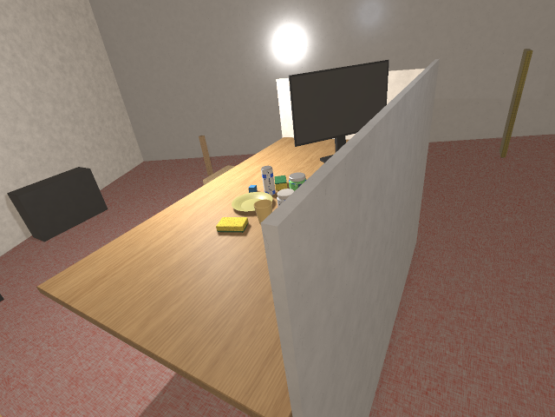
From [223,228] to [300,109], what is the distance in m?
0.749

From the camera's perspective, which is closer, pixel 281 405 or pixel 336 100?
pixel 281 405

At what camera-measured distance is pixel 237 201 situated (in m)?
1.373

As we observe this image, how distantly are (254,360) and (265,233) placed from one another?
1.576 feet

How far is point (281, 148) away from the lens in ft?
6.676

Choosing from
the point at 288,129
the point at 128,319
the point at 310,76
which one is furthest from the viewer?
the point at 288,129

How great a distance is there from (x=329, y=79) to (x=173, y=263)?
1137 mm

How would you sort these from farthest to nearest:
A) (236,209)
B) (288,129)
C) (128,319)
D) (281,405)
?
(288,129), (236,209), (128,319), (281,405)

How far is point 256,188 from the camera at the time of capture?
57.74 inches

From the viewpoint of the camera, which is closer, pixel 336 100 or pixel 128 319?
pixel 128 319

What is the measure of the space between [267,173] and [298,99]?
430 millimetres

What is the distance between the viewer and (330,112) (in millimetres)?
1573

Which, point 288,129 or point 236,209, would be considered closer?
point 236,209

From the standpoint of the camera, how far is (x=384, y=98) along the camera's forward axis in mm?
1646

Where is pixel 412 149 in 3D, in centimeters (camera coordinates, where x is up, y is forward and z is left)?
(22.7, 116.5, -52.4)

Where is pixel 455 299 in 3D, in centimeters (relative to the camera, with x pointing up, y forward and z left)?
(-51.1, 169.1, -100.5)

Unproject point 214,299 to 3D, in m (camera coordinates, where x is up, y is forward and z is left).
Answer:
(-0.259, 0.858, 0.180)

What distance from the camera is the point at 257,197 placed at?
139.7cm

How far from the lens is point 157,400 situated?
1.382 meters

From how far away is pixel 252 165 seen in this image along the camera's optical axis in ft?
5.942

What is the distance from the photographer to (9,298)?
2.152 metres

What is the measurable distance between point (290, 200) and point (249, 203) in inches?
40.09

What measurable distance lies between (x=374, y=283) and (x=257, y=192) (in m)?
0.736
